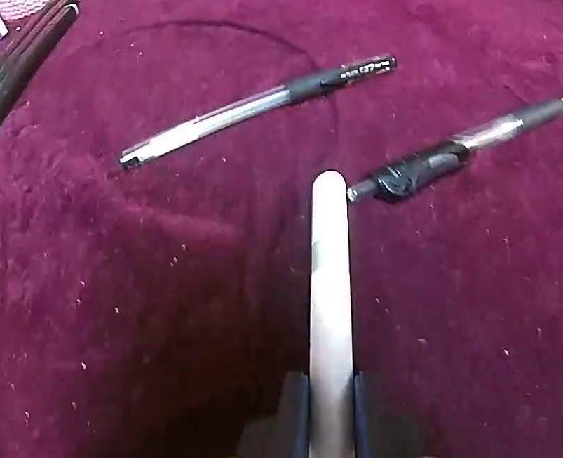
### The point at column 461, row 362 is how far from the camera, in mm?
That's 127 mm.

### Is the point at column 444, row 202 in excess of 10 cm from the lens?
Yes.

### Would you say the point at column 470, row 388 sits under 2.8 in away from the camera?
No.

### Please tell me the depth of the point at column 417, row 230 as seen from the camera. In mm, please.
Looks like 157 mm.

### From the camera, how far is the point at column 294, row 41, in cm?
Close to 24 cm.

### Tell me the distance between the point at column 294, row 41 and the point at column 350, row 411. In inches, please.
About 8 in apart.

